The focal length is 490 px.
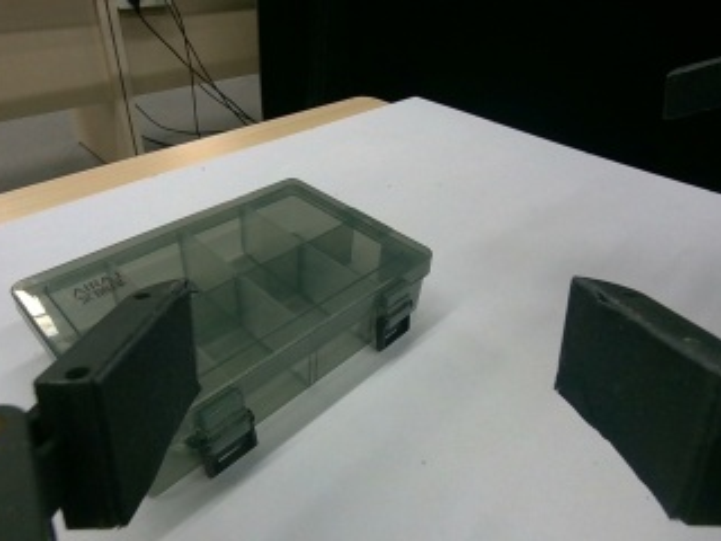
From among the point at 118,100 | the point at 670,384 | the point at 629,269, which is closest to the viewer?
the point at 670,384

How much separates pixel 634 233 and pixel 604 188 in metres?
0.084

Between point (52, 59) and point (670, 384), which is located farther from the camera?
point (52, 59)

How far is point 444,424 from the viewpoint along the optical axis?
25.7 cm

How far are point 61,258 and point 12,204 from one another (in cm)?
15.0

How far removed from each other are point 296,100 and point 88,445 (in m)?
1.620

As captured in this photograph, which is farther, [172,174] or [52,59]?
[52,59]

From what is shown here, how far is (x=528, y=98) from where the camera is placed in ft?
3.497

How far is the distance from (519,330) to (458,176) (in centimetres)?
22.0

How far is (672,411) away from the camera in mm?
63

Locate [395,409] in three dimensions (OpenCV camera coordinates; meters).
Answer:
(0.018, 0.074, 0.262)

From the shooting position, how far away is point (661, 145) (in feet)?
2.997

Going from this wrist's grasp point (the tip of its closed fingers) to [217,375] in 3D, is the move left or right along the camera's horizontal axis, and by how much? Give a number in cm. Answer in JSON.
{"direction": "left", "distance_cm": 6.9}

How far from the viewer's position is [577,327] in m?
0.085

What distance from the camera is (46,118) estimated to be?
2262 mm

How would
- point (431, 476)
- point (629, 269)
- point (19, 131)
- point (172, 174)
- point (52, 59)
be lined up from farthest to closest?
point (19, 131)
point (52, 59)
point (172, 174)
point (629, 269)
point (431, 476)

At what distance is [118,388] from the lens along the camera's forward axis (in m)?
0.061

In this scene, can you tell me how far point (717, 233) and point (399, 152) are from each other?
304 mm

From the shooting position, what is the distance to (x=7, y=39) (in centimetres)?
131.0

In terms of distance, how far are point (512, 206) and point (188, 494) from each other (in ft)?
1.179

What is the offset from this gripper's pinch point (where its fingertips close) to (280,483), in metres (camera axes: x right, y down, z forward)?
(-0.042, 0.090, 0.109)

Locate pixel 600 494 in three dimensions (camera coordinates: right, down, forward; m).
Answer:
(0.112, 0.105, 0.233)

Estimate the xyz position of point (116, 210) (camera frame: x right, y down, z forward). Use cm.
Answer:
(-20.5, -5.0, 40.0)

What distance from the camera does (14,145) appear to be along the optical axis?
6.603ft

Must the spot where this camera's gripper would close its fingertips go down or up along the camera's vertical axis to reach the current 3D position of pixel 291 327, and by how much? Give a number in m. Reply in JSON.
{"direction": "down", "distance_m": 0.021}

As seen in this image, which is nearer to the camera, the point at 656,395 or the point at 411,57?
the point at 656,395

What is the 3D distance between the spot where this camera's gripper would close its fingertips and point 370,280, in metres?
0.162
